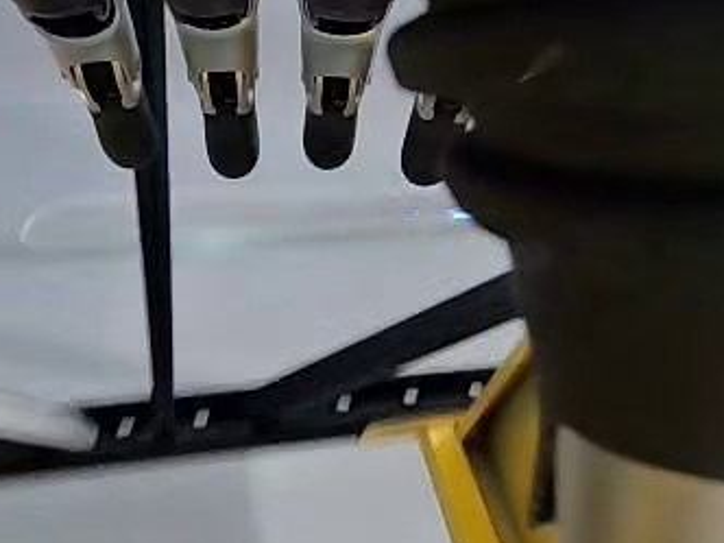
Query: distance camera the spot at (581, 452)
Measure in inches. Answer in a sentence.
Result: Relative to the camera, the spot at (581, 452) sits at a depth of 3 in.
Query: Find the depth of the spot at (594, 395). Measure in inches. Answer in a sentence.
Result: The camera sees the spot at (594, 395) at a depth of 3 in.
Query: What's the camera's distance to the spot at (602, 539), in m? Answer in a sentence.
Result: The spot at (602, 539) appears at a camera distance of 0.08 m.
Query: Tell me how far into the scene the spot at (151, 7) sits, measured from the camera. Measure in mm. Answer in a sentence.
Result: From where the picture was taken, the spot at (151, 7) is about 189 mm away.
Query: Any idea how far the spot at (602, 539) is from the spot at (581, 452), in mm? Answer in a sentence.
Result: The segment joining the spot at (602, 539) and the spot at (581, 452) has a length of 13 mm.
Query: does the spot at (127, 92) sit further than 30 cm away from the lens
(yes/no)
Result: no
